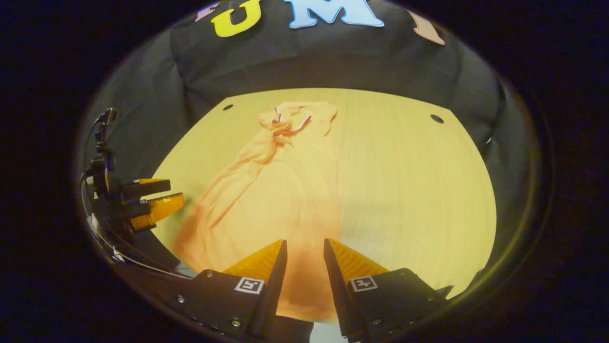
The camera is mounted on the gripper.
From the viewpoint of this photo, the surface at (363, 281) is 6.3 cm away.
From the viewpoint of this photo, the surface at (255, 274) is 8.1 cm away.
